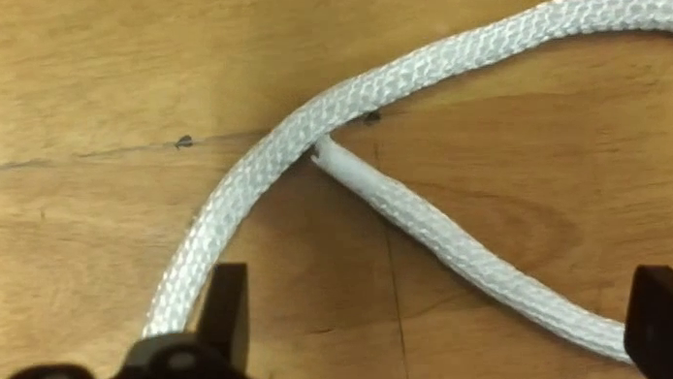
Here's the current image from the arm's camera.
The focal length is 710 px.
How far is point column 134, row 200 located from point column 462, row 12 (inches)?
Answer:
My estimate is 5.4 inches.
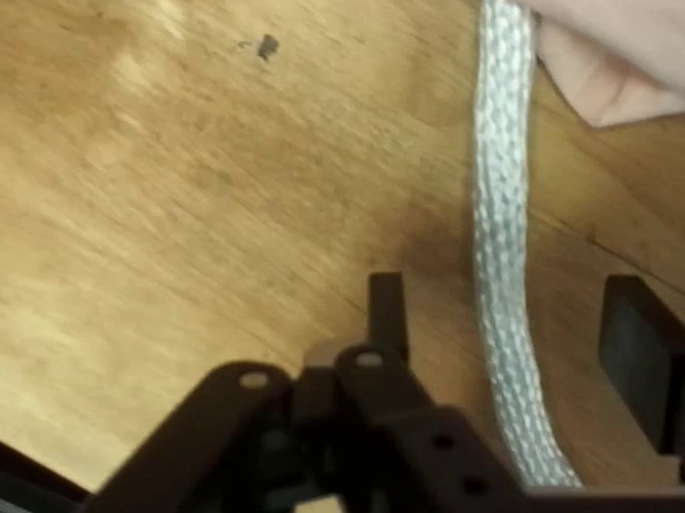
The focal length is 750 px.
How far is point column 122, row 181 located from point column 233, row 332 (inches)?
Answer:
My estimate is 2.1 inches.
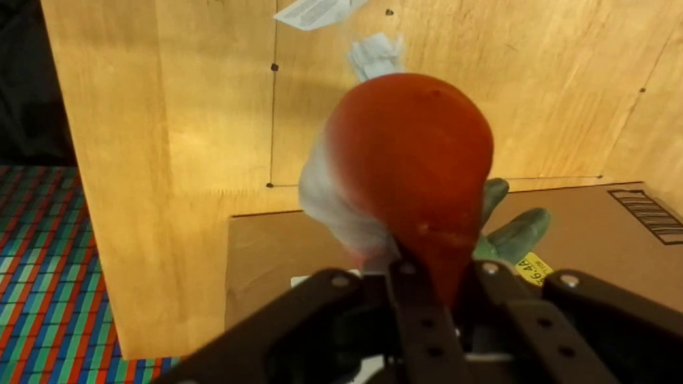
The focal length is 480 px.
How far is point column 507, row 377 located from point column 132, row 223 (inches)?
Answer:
My estimate is 14.7 inches.
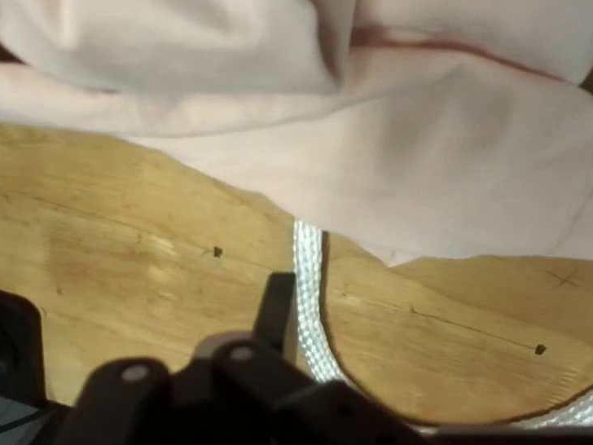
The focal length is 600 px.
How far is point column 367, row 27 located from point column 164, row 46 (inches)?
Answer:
My estimate is 2.9 inches.
